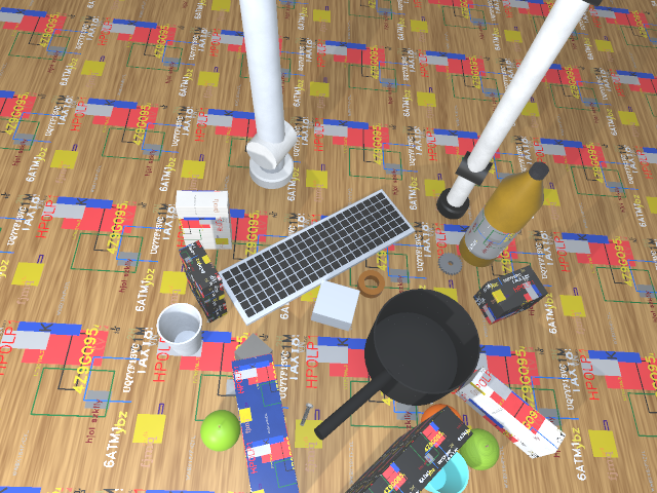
The gear at column 450, row 268 sits 45.7 inches from the camera.
The segment joining the gear at column 450, row 268 and the cup at column 181, row 328 has a length of 23.0 inches.
Between the box at column 509, row 294 and pixel column 77, row 462, the one more in the foreground is pixel column 77, row 462.
Weighing pixel column 438, row 138 against the cup at column 181, row 328 for camera distance, the nearer is the cup at column 181, row 328.
Pixel column 491, row 199 appears at a camera distance of 40.6 inches.
Judging by eye, pixel column 545, row 450 is 36.8 inches from the camera.
Pixel column 386, row 235 sits 46.1 inches from the camera.
Pixel column 439, row 472 lies at roughly 37.8 inches from the camera.
